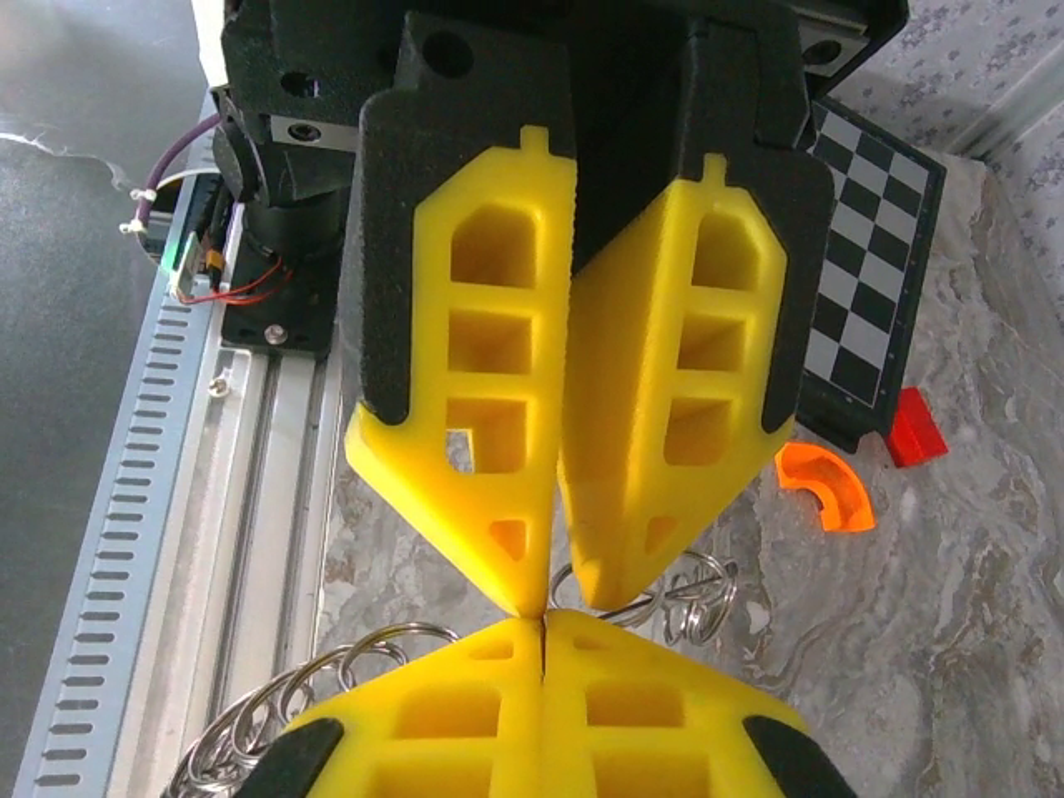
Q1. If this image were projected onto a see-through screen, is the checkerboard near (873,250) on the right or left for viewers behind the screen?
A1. left

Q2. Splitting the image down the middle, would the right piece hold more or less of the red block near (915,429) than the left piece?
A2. more

